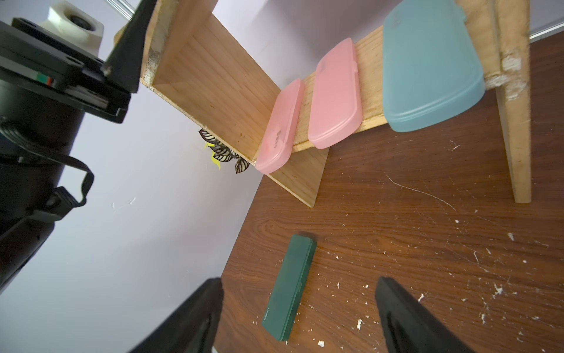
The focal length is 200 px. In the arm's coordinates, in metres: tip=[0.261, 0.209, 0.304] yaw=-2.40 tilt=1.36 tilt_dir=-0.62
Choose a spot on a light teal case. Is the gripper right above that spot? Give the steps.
Light teal case: pixel (433, 85)
Going straight down, the gripper lands: below the image
Error right in the image ≈ 0.113 m
Error up in the image ≈ 0.137 m
Image right, in the arm's axes = (cos(yaw), sin(yaw)) = (cos(-2.40), sin(-2.40)) = (-0.737, -0.675)
Image up, in the arm's axes = (-sin(yaw), cos(yaw)) = (0.675, -0.737)
Move = error right × image right + error up × image up = 0.113 × (-0.737, -0.675) + 0.137 × (0.675, -0.737) = (0.009, -0.177) m
Target = tip + move = (0.261, 0.209) + (0.009, -0.177) = (0.270, 0.032) m
Length of the move = √(0.009² + (-0.177)²) = 0.177 m
Lined up (within 0.02 m)? 0.177 ≥ 0.02, so no
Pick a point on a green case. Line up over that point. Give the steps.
Green case: pixel (280, 311)
Going straight down, the gripper lands: below the image
Error right in the image ≈ -0.276 m
Error up in the image ≈ 0.085 m
Image right, in the arm's axes = (cos(yaw), sin(yaw)) = (cos(-2.40), sin(-2.40)) = (-0.737, -0.675)
Image up, in the arm's axes = (-sin(yaw), cos(yaw)) = (0.675, -0.737)
Move = error right × image right + error up × image up = -0.276 × (-0.737, -0.675) + 0.085 × (0.675, -0.737) = (0.261, 0.124) m
Target = tip + move = (0.261, 0.209) + (0.261, 0.124) = (0.522, 0.333) m
Length of the move = √(0.261² + 0.124²) = 0.289 m
Lined up to begin with (within 0.02 m)? 0.289 ≥ 0.02, so no
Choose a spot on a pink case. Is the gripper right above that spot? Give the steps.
Pink case: pixel (275, 151)
Going straight down, the gripper lands: below the image
Error right in the image ≈ -0.084 m
Error up in the image ≈ 0.226 m
Image right, in the arm's axes = (cos(yaw), sin(yaw)) = (cos(-2.40), sin(-2.40)) = (-0.737, -0.675)
Image up, in the arm's axes = (-sin(yaw), cos(yaw)) = (0.675, -0.737)
Move = error right × image right + error up × image up = -0.084 × (-0.737, -0.675) + 0.226 × (0.675, -0.737) = (0.214, -0.110) m
Target = tip + move = (0.261, 0.209) + (0.214, -0.110) = (0.475, 0.099) m
Length of the move = √(0.214² + (-0.110)²) = 0.241 m
Lined up (within 0.02 m)? 0.241 ≥ 0.02, so no
